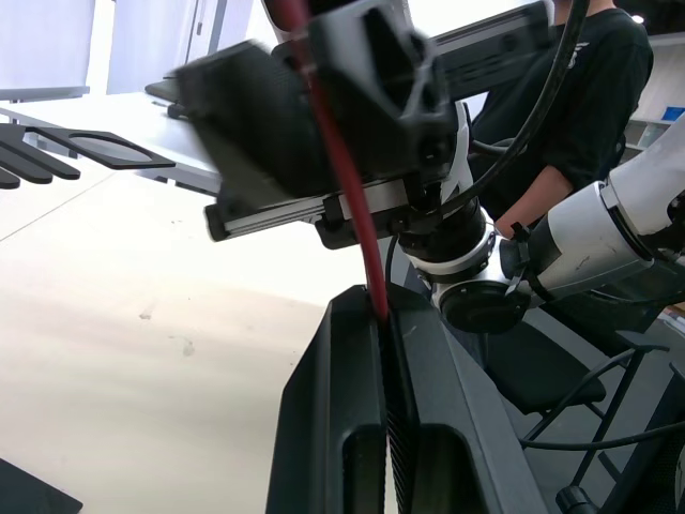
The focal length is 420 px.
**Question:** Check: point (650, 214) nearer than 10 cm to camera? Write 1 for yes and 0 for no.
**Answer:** 0

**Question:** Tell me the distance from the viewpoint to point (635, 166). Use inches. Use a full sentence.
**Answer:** Point (635, 166) lies at roughly 10.2 in from the camera.

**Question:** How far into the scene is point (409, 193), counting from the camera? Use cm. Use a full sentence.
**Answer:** Relative to the camera, point (409, 193) sits at a depth of 13.4 cm.

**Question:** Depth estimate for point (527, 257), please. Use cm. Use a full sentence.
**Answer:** Point (527, 257) has a depth from the camera of 31.4 cm.

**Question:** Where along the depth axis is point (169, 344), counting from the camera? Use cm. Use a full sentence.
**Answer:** The estimated depth of point (169, 344) from the camera is 33.1 cm.

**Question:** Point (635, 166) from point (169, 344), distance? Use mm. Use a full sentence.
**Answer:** The distance separating point (635, 166) and point (169, 344) is roughly 351 mm.

